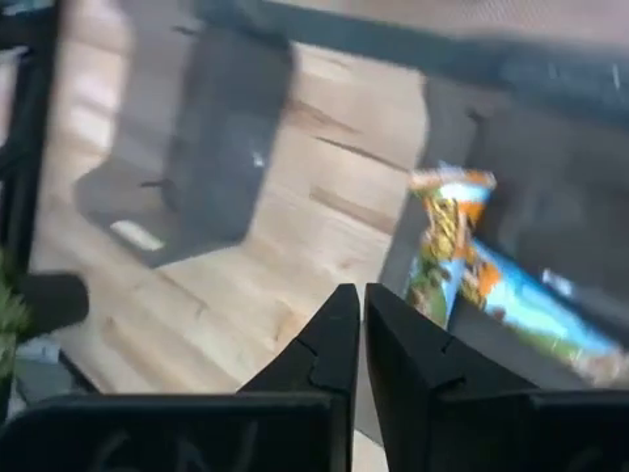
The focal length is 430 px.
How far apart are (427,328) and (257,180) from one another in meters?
0.29

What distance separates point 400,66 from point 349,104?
0.04 metres

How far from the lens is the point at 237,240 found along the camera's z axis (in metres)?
0.37

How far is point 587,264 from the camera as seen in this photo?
0.735 feet

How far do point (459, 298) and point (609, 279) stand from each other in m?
0.08

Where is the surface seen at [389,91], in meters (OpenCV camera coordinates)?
(0.050, -0.097, 0.284)

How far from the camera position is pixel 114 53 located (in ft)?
1.50

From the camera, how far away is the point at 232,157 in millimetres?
367

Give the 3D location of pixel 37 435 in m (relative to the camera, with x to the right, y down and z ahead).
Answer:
(-0.022, 0.016, 0.035)

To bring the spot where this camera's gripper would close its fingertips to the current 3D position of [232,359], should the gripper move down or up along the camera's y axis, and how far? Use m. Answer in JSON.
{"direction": "down", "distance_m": 0.092}

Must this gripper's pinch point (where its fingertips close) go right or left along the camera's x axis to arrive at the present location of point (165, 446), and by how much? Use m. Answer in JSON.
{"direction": "left", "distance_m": 0.026}

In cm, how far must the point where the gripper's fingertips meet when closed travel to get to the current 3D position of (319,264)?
21.6

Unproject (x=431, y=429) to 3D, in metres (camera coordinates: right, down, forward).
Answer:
(0.017, 0.028, 0.062)

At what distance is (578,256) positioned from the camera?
226mm

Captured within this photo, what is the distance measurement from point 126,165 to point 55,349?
32.1cm

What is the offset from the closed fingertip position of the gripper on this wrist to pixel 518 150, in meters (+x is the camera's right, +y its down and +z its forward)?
(0.103, -0.067, 0.132)

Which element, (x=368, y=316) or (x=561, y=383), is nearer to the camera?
(x=368, y=316)

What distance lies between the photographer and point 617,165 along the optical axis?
0.21 metres

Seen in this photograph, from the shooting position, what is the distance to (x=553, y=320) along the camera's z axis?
206 mm

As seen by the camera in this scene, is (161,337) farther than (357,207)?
Yes

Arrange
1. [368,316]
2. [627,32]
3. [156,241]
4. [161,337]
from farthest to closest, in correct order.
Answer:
[161,337], [156,241], [627,32], [368,316]

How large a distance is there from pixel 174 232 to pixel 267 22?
18.9 cm

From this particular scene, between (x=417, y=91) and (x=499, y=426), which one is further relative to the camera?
(x=417, y=91)

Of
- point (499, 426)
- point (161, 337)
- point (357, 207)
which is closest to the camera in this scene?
point (499, 426)

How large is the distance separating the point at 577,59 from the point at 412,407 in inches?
9.11

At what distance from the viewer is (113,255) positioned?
1.573 ft

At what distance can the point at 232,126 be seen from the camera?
36.5 centimetres
